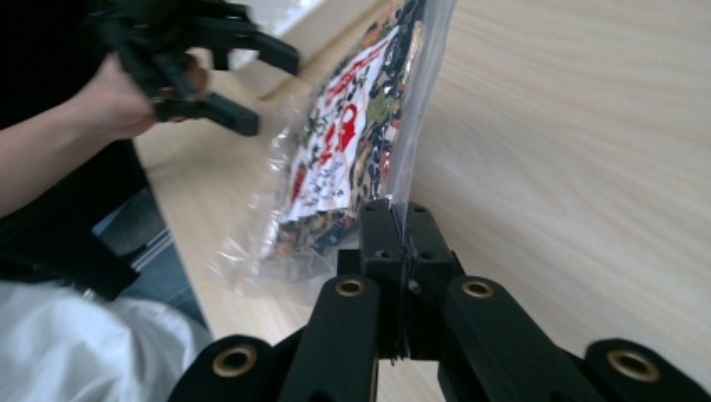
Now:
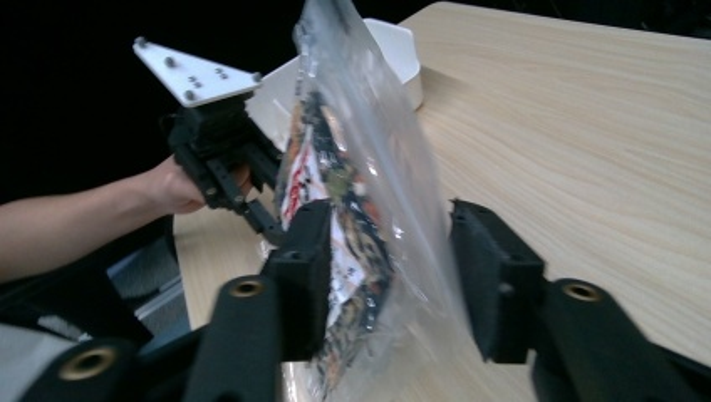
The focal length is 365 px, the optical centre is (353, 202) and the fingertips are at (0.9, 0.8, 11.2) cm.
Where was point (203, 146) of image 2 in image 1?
[152, 38]
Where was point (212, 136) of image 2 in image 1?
[156, 22]
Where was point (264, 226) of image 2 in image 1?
[232, 116]
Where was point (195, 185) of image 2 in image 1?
[143, 94]
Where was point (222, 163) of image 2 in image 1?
[173, 59]
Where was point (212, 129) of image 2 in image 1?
[154, 13]
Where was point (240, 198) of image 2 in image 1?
[192, 97]
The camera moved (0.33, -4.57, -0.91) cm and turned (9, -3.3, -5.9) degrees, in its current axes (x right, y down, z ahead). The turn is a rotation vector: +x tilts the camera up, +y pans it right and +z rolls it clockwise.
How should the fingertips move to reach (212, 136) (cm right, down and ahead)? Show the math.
In image 1: (156, 22)
Lens distortion: small
Corrected for the turn = (156, 22) rotated by (-9, 3.3, 5.9) degrees = (209, 76)
Shift in y = 76 − 136 = -60 px
Pixels from centre = 76 − 202 = -126 px
Depth = (focal length × move down − pixels from centre × move ahead) / shift = (365 × (-4.57) − (-126) × (-0.91)) / (-60) = (-1668.05 − 114.66) / (-60) = -1782.71 / (-60) = 29.7 cm
Right of the camera = (x − centre x) × depth / focal length = (212 − 353) × 29.7 / 365 = -11.5 cm
Down from the camera = (y − centre y) × depth / focal length = (136 − 202) × 29.7 / 365 = -5.4 cm
Offset = (right, down, depth) − fingertips = (-11.5, -5.4, 29.7) − (0.9, 0.8, 11.2) = (-12.4, -6.2, 18.5) cm
Between the fingers? no
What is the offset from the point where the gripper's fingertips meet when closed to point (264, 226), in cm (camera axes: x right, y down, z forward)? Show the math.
In image 1: (232, 116)
Lens distortion: small
Corrected for the turn = (232, 116) rotated by (-9, 3.3, 5.9) degrees = (264, 165)
Shift in y = 165 − 226 = -61 px
Pixels from centre = 165 − 202 = -37 px
Depth = (focal length × move down − pixels from centre × move ahead) / shift = (365 × (-4.57) − (-37) × (-0.91)) / (-61) = (-1668.05 − 33.67) / (-61) = -1701.72 / (-61) = 27.9 cm
Right of the camera = (x − centre x) × depth / focal length = (264 − 353) × 27.9 / 365 = -6.8 cm
Down from the camera = (y − centre y) × depth / focal length = (226 − 202) × 27.9 / 365 = 1.8 cm
Offset = (right, down, depth) − fingertips = (-6.8, 1.8, 27.9) − (0.9, 0.8, 11.2) = (-7.7, 1.0, 16.7) cm
Between the fingers? no
